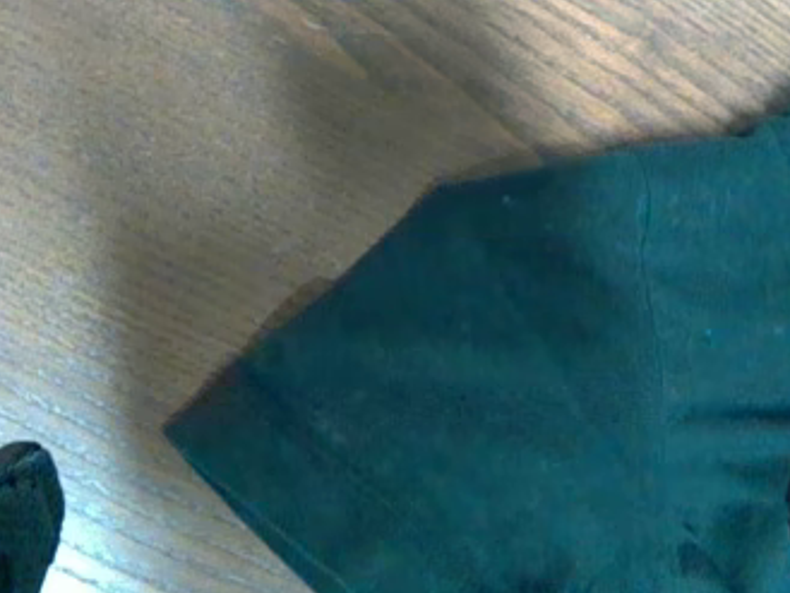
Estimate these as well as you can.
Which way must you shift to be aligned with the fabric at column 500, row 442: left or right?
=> Right, I think.
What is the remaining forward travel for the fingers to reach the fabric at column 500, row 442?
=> Something like 4.6 in.
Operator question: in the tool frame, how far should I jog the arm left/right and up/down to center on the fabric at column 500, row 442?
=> You'd move 0.9 in right and 4.0 in down.
